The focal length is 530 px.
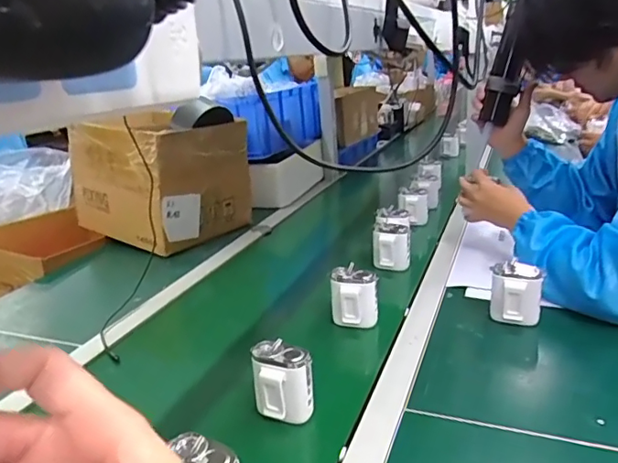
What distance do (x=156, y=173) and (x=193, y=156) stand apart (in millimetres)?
97

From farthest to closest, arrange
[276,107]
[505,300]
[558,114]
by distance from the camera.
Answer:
[558,114]
[276,107]
[505,300]

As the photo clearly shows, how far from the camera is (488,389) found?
0.65 m

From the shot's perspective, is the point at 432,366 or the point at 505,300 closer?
the point at 432,366

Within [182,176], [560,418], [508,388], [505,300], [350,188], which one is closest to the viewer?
[560,418]

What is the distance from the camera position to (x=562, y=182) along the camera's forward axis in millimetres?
1042

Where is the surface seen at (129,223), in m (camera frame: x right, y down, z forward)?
(-0.404, -0.018, 1.188)

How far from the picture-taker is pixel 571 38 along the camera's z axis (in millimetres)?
750

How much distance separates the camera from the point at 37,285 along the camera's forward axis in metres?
1.07

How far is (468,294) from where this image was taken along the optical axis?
0.88 meters

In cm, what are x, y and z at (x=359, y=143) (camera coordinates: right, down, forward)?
(18.9, -33.3, 198.6)

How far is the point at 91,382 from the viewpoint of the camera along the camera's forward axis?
0.711 feet

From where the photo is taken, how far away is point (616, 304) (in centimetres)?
73.3

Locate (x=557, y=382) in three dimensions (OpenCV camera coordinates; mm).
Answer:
(311, 188, 662)

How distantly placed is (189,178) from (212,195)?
7.6 cm

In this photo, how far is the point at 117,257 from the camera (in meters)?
1.16

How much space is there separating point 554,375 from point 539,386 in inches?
1.43

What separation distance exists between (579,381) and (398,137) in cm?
188.0

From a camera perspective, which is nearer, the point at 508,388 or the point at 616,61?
the point at 508,388

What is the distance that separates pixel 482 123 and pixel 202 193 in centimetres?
60.7

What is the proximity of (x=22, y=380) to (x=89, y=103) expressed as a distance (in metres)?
0.12

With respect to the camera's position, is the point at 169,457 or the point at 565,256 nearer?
the point at 169,457

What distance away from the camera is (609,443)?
53.8 centimetres
